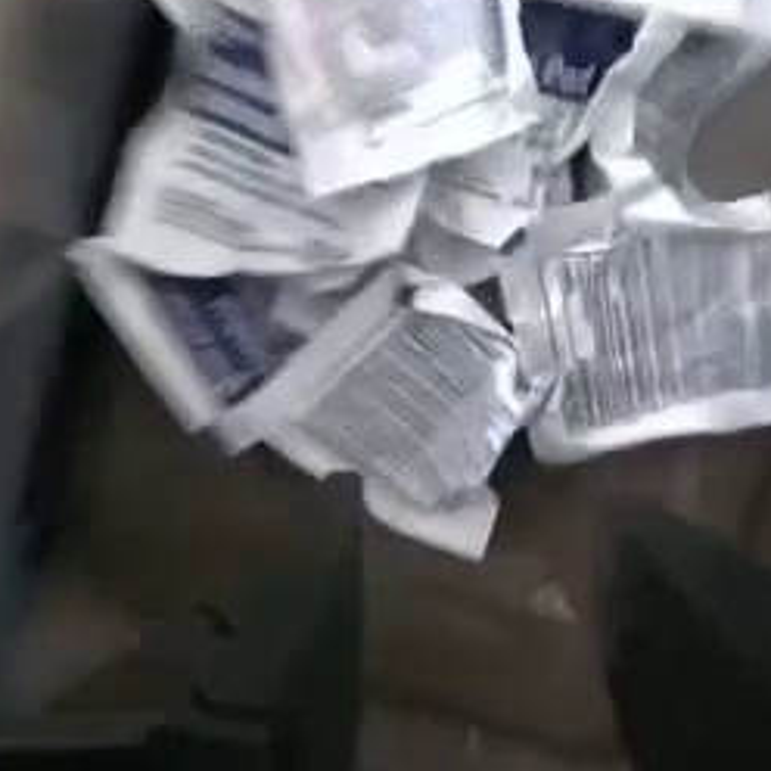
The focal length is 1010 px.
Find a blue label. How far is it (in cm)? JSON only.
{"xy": [579, 41], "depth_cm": 14.6}
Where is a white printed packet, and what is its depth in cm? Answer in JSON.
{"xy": [654, 287], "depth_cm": 15.8}
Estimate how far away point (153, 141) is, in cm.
16.4
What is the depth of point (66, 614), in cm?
18.3
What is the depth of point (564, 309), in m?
0.16
